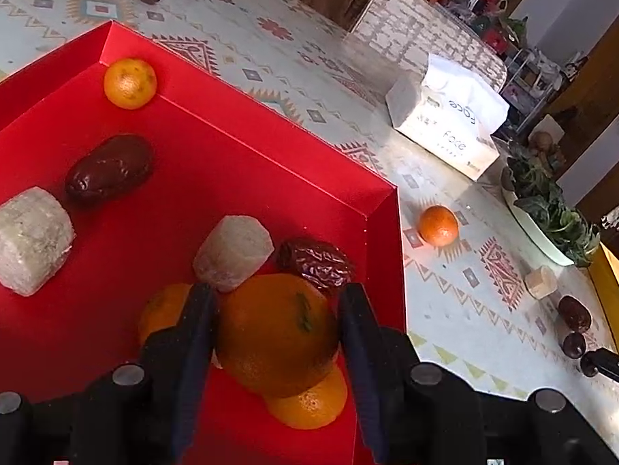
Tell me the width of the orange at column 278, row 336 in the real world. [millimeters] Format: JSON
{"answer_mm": 32}
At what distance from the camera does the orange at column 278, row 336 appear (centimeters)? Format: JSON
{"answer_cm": 9.8}
